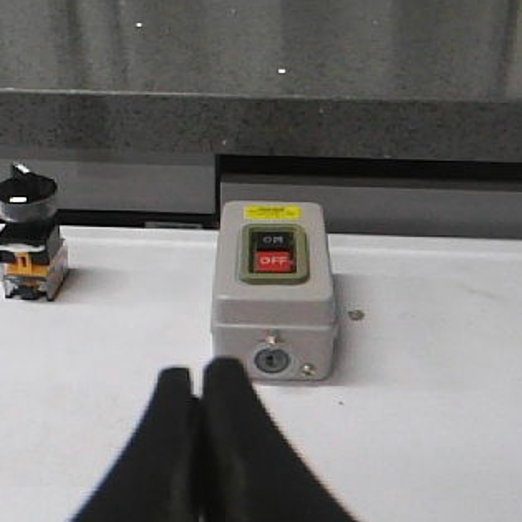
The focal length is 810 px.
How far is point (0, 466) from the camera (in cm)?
35.2
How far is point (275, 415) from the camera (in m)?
0.378
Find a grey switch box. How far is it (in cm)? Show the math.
Position in the image: (277, 287)
Edges: (212, 291), (335, 291)
Size in the image = 335 − 212 = 123 px
True size ≈ 5.7 cm
Distance from the camera = focal length × true size ÷ size in the image = 810 × 5.7 ÷ 123 = 37.5 cm
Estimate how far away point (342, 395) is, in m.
0.389
